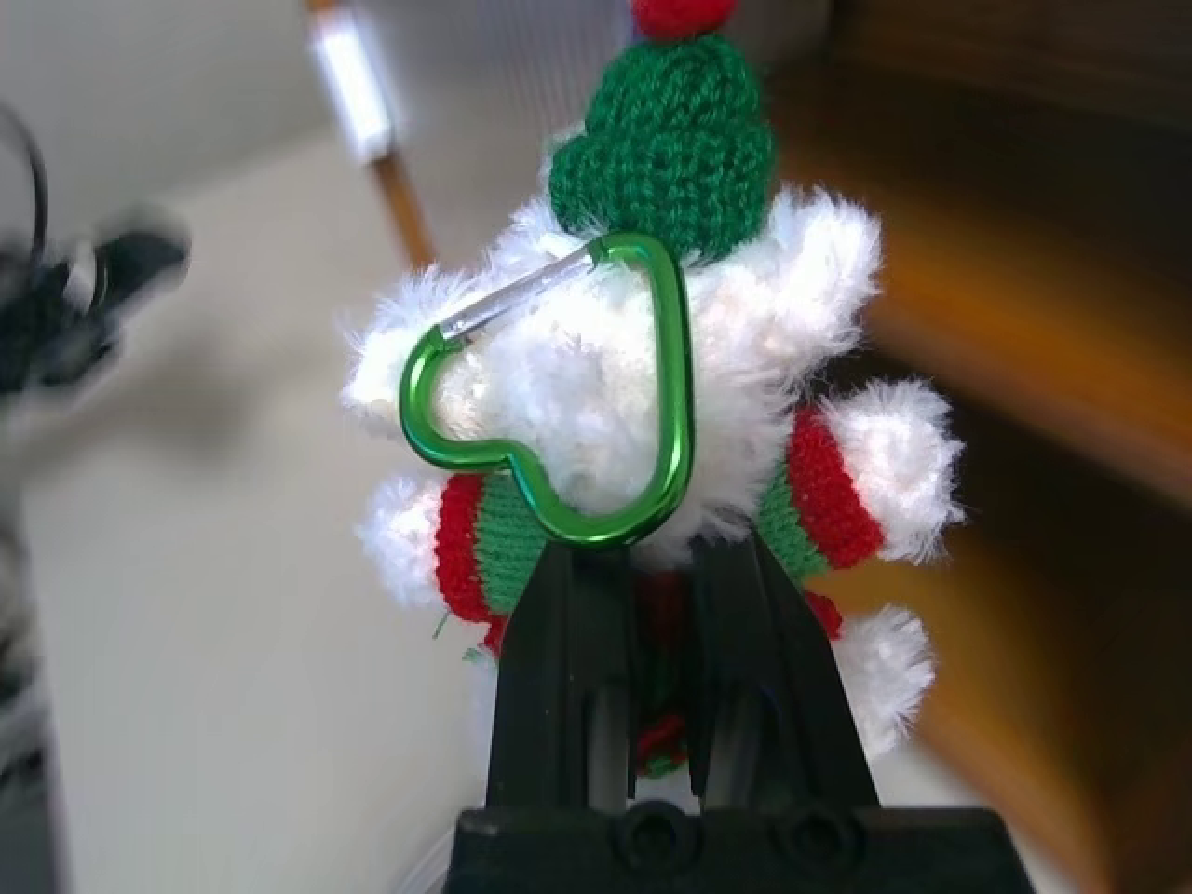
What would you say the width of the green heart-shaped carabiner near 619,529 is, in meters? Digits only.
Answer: 0.033
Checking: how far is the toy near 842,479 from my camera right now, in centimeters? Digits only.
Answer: 9.7
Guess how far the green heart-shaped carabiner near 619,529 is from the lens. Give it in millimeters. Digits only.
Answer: 83
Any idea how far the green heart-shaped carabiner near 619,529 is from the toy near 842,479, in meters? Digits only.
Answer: 0.034
